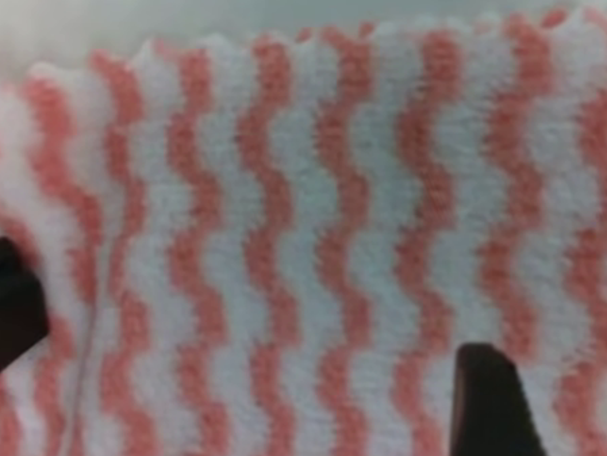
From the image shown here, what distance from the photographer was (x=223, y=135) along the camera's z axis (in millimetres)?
121

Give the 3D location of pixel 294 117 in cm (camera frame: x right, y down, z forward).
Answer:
(-0.1, -1.6, 11.8)

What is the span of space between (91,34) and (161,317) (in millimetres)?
53

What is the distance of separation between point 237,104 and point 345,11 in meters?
0.025

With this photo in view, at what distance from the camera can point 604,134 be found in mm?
110

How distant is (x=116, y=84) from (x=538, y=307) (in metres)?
0.071

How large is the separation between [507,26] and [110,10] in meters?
0.069

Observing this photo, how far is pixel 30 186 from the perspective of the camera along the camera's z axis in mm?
133

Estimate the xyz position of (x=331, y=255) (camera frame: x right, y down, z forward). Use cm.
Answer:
(0.4, 0.4, 12.0)

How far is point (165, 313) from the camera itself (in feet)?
0.415

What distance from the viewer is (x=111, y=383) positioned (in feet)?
0.424

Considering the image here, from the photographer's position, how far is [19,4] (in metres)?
0.150

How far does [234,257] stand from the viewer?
12.4cm

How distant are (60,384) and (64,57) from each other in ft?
0.185

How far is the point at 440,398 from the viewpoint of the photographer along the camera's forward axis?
11.8cm

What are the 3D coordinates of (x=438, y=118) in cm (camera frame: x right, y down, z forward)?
(1.9, -1.5, 11.3)

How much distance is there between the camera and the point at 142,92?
0.126m
